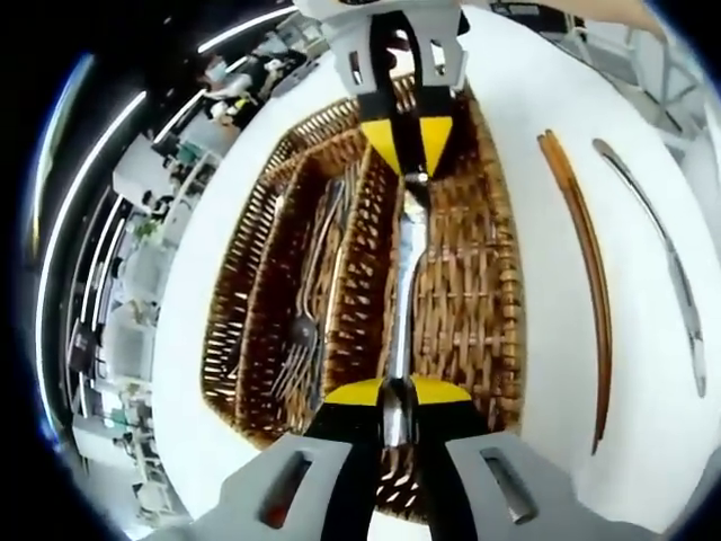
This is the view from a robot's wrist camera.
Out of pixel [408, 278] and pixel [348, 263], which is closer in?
Of pixel [408, 278] and pixel [348, 263], the shallower in depth is pixel [348, 263].

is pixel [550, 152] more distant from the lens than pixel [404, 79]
Nope

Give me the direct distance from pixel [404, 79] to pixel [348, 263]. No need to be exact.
The estimated distance from pixel [348, 263] to pixel [404, 79] is 22 cm.

